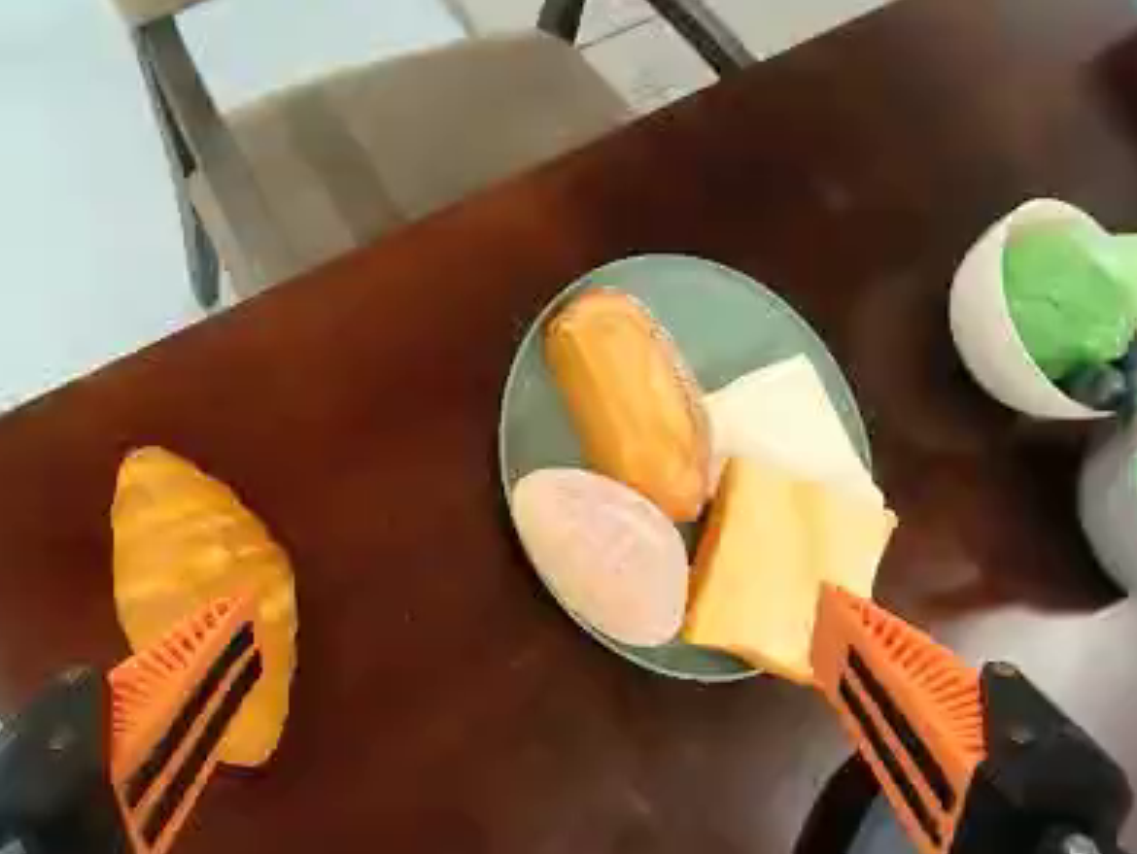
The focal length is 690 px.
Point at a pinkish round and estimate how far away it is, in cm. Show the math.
Position in the image: (599, 558)
Edge pixels: (528, 475), (678, 626)
Size in pixels = √((678 - 528)² + (626 - 475)²) = 213 px
Physical size ≈ 11.0 cm
Depth = focal length · physical size / size in pixels = 690 · 11.0 / 213 = 35.6 cm
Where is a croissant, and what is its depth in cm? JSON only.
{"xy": [176, 540], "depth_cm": 28.9}
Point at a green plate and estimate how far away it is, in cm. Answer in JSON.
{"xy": [692, 298], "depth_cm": 44.9}
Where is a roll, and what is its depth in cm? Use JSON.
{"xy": [628, 397], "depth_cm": 36.4}
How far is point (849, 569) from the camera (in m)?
0.407
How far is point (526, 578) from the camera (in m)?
0.383
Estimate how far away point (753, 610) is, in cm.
38.7
